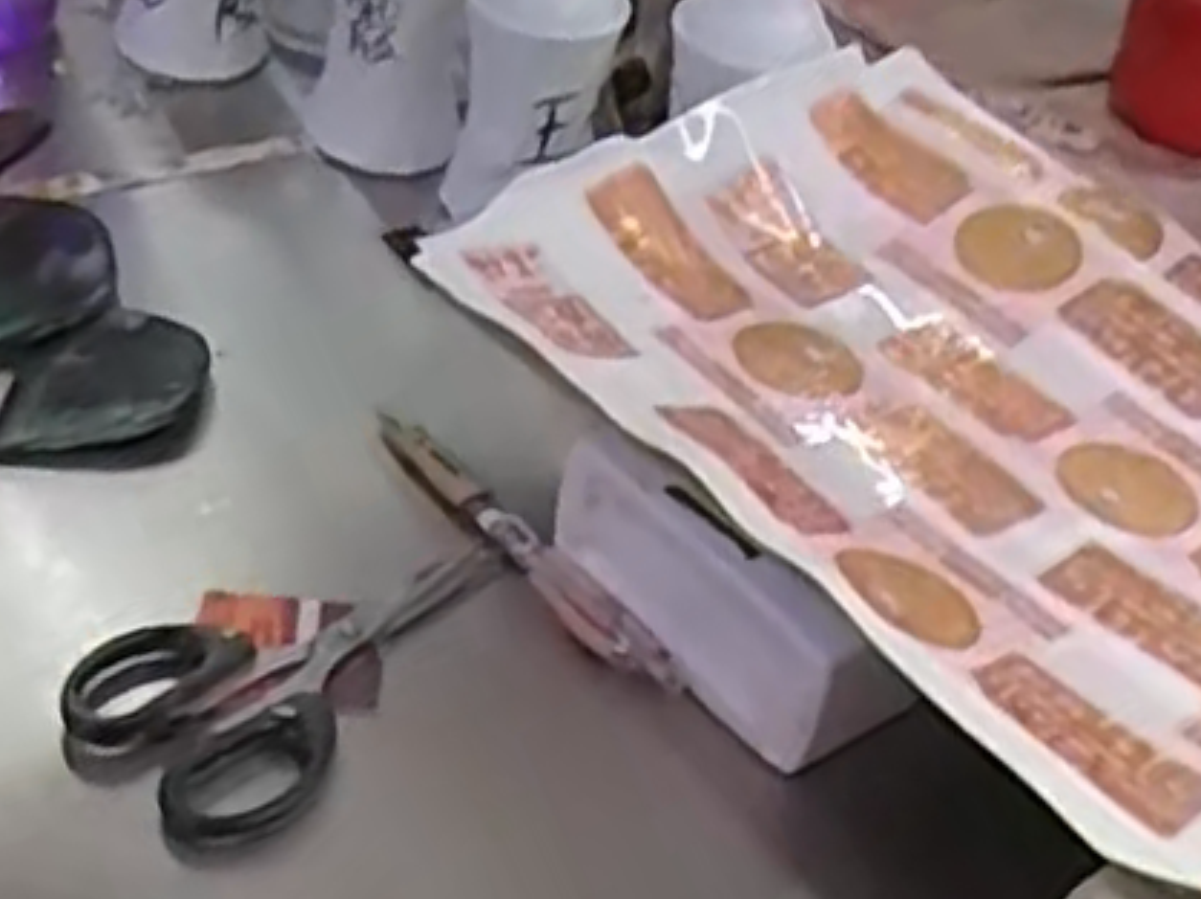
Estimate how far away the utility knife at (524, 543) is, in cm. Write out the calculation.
Edges: (382, 412), (672, 692)
Physical size across the line of sight ≈ 12.0 cm
Size in pixels = sqrt((672 - 382)^2 + (692 - 412)^2) = 403 px
Focal length ≈ 1680 px
Distance from the camera = focal length * physical size / size in pixels = 1680 * 12.0 / 403 = 50.0 cm
